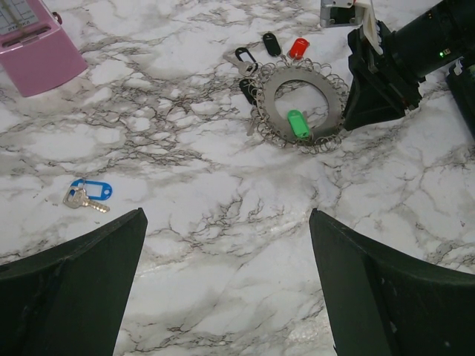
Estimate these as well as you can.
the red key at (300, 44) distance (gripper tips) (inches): 16.4
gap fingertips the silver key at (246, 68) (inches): 14.0
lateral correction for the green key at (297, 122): right
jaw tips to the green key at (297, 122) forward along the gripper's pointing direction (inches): 9.9
